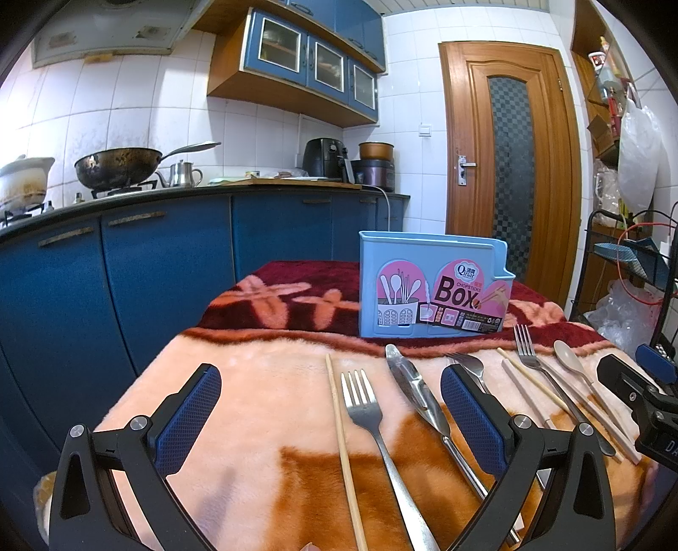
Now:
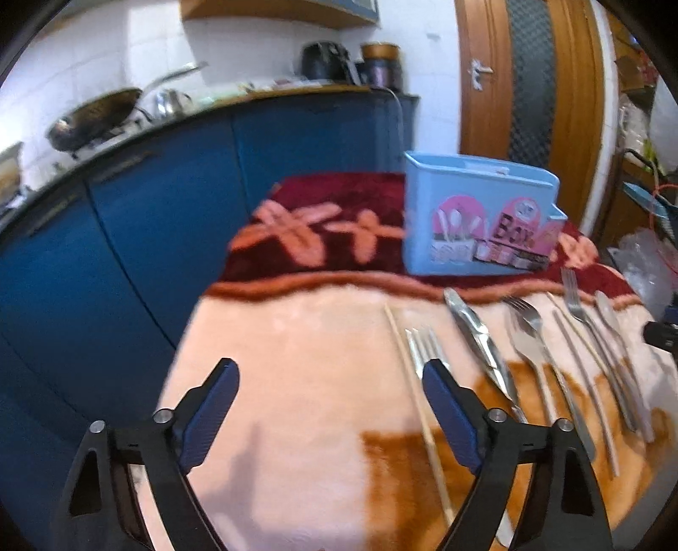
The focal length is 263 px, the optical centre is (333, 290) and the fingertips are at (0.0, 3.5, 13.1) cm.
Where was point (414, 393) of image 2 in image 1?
[338, 423]
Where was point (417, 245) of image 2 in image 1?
[364, 310]
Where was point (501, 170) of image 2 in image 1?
[445, 238]
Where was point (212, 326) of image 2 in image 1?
[178, 356]
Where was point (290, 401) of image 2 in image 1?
[225, 415]
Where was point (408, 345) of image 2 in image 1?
[340, 384]
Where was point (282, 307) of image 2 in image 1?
[239, 350]
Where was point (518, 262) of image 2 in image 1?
[466, 324]
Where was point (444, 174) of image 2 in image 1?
[385, 242]
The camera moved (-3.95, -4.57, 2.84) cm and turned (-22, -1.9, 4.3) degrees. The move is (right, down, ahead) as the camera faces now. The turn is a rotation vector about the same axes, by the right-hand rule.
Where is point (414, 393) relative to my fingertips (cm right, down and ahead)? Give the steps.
Match in image 1: (338, 423)
Lens distortion: small
Without the rotation = (338, 423) rotated by (22, 1.9, -4.3) degrees = (351, 311)
Disparity in y = 311 - 393 = -82 px
Pixels from centre = 311 - 290 = 21 px
Depth = (focal length · move down - pixels from centre · move ahead) / disparity = (263 · (-4.57) - 21 · 2.84) / (-82) = (-1201.91 - 59.64) / (-82) = -1261.55 / (-82) = 15.4 cm
Right of the camera ≈ 5.2 cm
Down from the camera ≈ 6.7 cm
Offset = (right, down, depth) - fingertips = (5.2, 6.7, 15.4) - (0.0, 3.5, 13.1) = (5.2, 3.2, 2.3) cm
Is that point where the fingertips would close? no
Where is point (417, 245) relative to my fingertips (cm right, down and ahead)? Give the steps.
Match in image 1: (364, 310)
Lens distortion: too large to triangulate
Depth by eye ≈ 23.7 cm
Right of the camera ≈ 7.9 cm
Down from the camera ≈ -4.3 cm
Offset = (right, down, depth) - fingertips = (7.9, -4.3, 23.7) - (0.0, 3.5, 13.1) = (7.9, -7.8, 10.6) cm
Is that point where the fingertips would close? no
